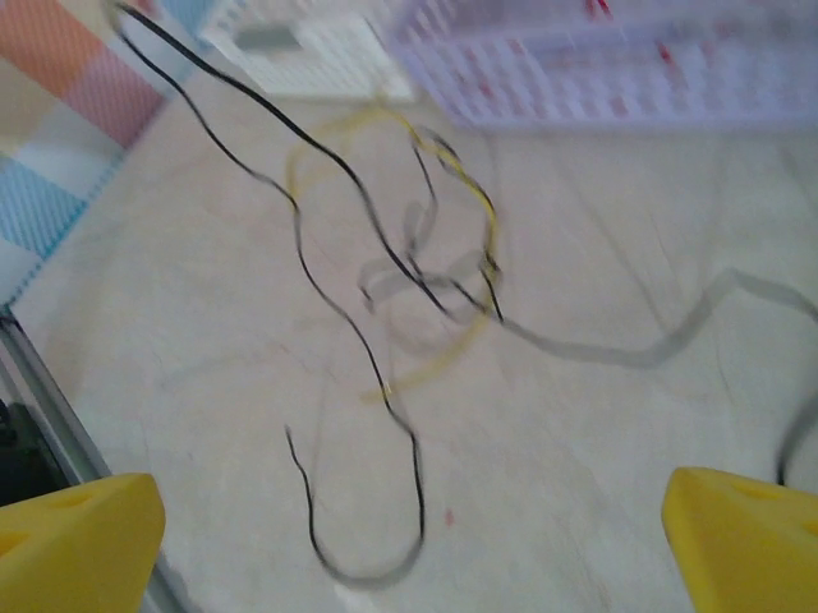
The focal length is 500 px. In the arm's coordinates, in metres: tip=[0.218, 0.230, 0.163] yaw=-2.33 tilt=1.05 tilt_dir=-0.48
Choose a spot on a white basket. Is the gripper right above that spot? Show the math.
White basket: at (339, 60)
Spot straight below the gripper: (569, 551)
Offset right in the image ~ -0.100 m
Offset up in the image ~ 0.331 m
Image right, in the arm's axes = (cos(yaw), sin(yaw)) = (cos(-2.33), sin(-2.33)) = (-0.688, -0.725)
Image up, in the arm's axes = (-sin(yaw), cos(yaw)) = (0.725, -0.688)
Move = offset right * image right + offset up * image up = -0.100 * (-0.688, -0.725) + 0.331 * (0.725, -0.688) = (0.309, -0.155) m
Target = tip + move = (0.218, 0.230) + (0.309, -0.155) = (0.527, 0.075) m
Distance to move = sqrt(0.309**2 + (-0.155)**2) = 0.346 m
Lined up (within 0.02 m)? 0.346 >= 0.02, so no
